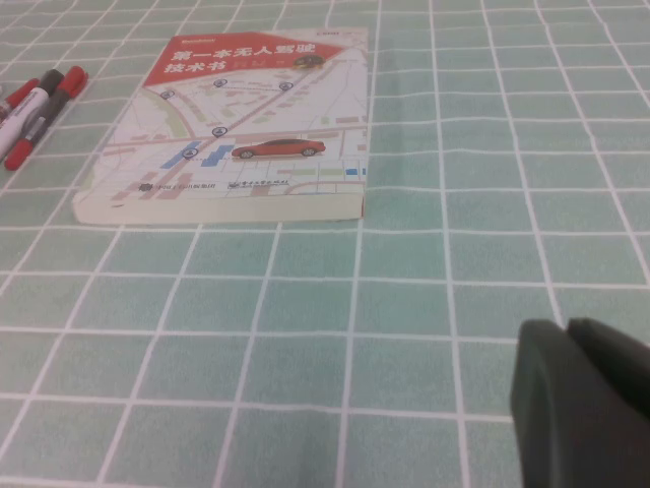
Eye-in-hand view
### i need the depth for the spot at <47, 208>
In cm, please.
approx. 38.9 cm

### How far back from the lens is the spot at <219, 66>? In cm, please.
approx. 48.7 cm

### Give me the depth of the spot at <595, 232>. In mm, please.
approx. 329 mm

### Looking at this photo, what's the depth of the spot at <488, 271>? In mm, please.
approx. 314 mm

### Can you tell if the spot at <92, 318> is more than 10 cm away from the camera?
yes

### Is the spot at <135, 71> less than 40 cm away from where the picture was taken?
no

